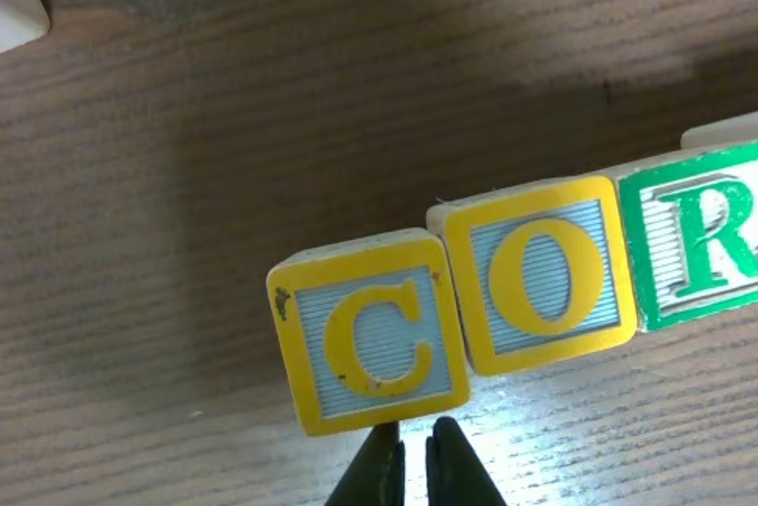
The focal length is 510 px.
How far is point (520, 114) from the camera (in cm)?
11.1
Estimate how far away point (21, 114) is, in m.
0.104
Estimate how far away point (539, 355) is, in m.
0.087
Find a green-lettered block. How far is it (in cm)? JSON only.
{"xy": [707, 203], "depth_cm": 8.6}
